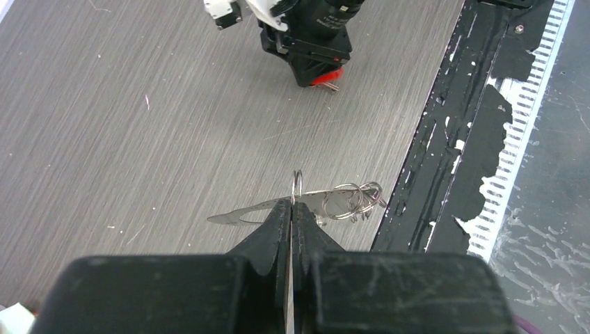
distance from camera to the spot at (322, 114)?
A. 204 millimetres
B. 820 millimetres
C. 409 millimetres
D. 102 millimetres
C
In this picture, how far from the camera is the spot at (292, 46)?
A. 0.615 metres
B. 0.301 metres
B
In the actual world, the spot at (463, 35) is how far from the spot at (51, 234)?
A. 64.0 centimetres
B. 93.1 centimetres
A
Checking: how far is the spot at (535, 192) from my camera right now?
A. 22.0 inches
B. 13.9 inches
B
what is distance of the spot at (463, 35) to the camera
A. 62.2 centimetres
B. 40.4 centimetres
B
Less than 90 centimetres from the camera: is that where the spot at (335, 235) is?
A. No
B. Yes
B
